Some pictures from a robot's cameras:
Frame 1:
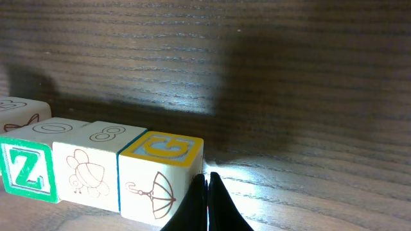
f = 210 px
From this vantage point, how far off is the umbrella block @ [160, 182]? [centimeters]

8.1 centimetres.

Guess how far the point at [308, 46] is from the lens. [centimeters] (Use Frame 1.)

8.6 centimetres.

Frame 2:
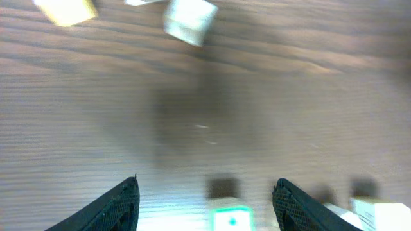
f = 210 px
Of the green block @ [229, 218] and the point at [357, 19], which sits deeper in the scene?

The point at [357, 19].

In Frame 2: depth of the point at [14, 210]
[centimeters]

16.4 centimetres.

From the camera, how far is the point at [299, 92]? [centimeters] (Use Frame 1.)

9.1 centimetres.

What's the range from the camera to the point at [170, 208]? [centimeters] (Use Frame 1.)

8.3 centimetres.

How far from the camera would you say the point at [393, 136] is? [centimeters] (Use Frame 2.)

22.7 centimetres.

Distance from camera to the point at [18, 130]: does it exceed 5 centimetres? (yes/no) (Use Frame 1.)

Yes.

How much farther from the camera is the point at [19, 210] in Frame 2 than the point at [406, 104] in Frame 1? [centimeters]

8.0 centimetres.

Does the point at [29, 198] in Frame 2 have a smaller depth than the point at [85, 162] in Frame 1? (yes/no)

No.

